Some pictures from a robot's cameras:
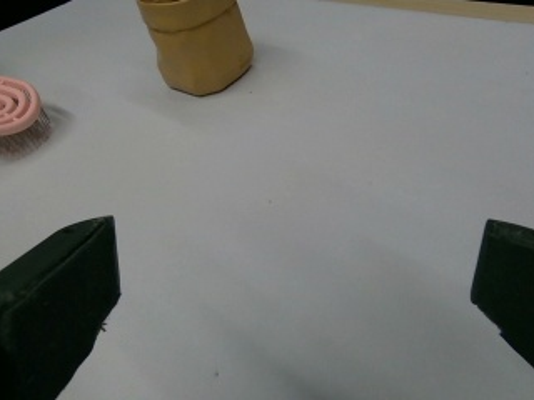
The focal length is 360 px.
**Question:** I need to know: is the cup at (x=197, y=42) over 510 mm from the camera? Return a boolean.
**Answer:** False

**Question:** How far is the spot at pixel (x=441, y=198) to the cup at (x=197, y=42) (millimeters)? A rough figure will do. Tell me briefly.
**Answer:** About 206 mm apart.

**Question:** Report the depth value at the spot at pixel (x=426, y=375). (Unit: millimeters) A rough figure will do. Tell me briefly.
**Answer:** Roughly 144 mm.

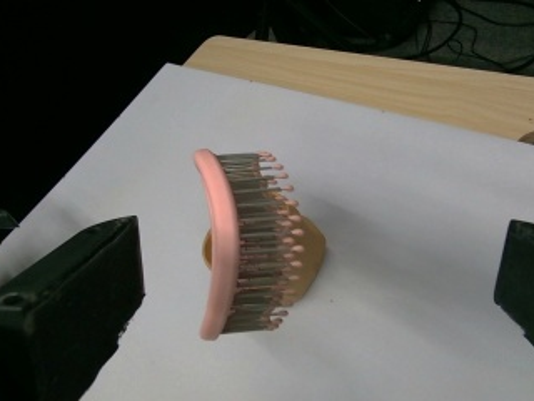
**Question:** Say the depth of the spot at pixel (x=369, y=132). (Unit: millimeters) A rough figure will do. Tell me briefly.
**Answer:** Estimated at 370 mm.

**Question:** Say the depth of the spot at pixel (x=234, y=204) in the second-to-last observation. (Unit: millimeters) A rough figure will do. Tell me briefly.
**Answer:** Depth: 220 mm.

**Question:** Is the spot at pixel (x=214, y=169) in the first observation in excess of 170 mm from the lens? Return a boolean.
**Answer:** True

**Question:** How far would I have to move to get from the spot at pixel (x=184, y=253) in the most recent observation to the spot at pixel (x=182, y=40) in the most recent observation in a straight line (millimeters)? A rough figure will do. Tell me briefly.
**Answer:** Around 1184 mm.

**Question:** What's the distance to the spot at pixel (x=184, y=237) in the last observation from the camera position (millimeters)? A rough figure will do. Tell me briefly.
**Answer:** That's 397 mm.

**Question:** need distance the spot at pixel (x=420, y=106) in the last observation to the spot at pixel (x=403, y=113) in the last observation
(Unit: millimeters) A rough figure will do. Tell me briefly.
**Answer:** My estimate is 20 mm.

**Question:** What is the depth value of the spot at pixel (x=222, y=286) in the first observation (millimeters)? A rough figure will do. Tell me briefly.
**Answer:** About 183 mm.

